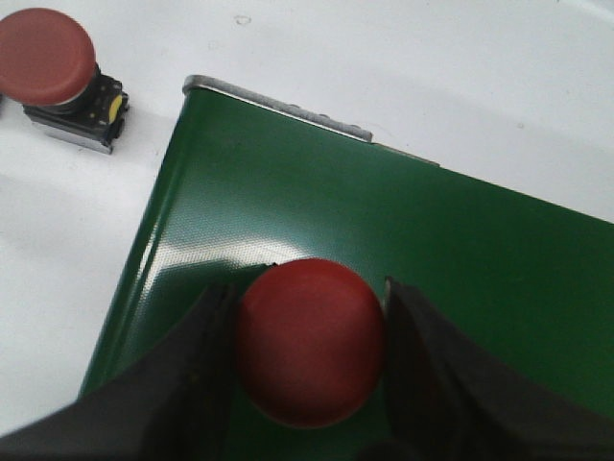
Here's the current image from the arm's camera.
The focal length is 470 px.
The camera is separated from the point at (x=16, y=31) by 0.18 m.
The actual distance between the point at (x=541, y=254) and the point at (x=39, y=168) is close to 0.24 m.
From the lens, the point at (x=531, y=363) is about 0.20 m away.
The range from the camera to the point at (x=500, y=311) is 0.20 m.
The distance of the point at (x=500, y=311) from the point at (x=16, y=31) is about 0.22 m.
The segment joining the point at (x=118, y=110) and the point at (x=531, y=363) has a length of 0.21 m.
Of the pair the point at (x=118, y=110) and the point at (x=62, y=105), the one farther out is the point at (x=118, y=110).
